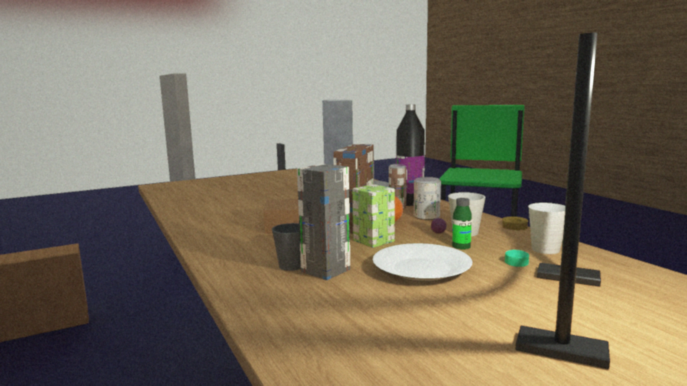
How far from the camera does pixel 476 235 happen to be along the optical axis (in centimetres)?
123.5

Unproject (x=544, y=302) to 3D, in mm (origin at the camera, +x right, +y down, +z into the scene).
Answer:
(351, 190, 859)

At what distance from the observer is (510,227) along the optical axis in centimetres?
127.5

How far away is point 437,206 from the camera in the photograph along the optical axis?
1.377 metres

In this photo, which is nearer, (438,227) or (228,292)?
(228,292)

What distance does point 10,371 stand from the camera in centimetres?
179.3

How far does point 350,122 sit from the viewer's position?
2842mm

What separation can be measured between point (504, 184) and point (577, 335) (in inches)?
78.88

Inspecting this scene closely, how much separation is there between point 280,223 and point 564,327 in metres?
0.768

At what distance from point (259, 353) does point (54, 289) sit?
172.8 cm

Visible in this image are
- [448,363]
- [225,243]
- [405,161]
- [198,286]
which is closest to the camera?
[448,363]

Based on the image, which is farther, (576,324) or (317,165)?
(317,165)

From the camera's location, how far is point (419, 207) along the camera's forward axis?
54.21 inches

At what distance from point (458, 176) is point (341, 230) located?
1.967m

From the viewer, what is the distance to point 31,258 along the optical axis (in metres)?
2.005

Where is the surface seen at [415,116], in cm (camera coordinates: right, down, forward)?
(22.2, -23.6, 150.7)

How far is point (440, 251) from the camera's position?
1.079 meters
